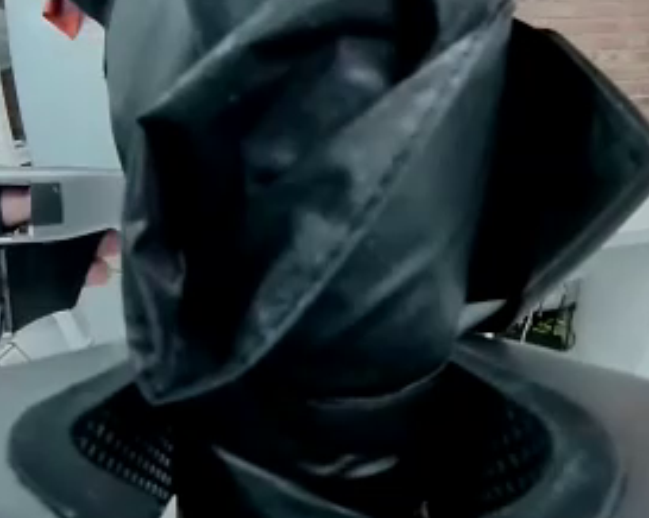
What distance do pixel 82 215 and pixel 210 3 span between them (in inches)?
4.85

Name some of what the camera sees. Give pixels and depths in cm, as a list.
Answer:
- umbrella [322,62]: 5.2 cm

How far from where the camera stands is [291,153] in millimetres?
60

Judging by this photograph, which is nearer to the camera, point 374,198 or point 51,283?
point 374,198

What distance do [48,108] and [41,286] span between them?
831mm

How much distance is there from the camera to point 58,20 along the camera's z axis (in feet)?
1.85

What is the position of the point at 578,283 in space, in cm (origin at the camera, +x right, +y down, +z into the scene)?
(96.1, 14.7, 126.0)

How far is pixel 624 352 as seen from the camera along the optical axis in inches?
38.98

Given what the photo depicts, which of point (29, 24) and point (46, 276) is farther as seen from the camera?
point (29, 24)

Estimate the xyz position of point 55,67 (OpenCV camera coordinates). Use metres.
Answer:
(-0.642, -0.404, 0.637)

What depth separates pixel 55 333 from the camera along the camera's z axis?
1.02 meters

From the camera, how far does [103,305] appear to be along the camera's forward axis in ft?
3.17

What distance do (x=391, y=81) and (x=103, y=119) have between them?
2.826ft

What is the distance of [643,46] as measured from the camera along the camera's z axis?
2.939ft

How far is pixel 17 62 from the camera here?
2.101 feet

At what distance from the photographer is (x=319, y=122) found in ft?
0.19

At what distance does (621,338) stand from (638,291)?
206 mm

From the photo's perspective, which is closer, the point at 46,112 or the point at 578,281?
the point at 46,112
